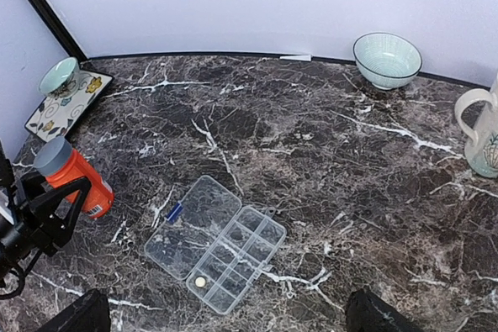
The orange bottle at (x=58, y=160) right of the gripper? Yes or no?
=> no
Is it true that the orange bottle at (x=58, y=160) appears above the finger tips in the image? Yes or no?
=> yes
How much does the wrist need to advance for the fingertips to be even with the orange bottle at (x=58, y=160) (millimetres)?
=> 196 millimetres
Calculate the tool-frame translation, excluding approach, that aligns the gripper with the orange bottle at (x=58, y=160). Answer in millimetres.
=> left: 190 millimetres, then down: 33 millimetres
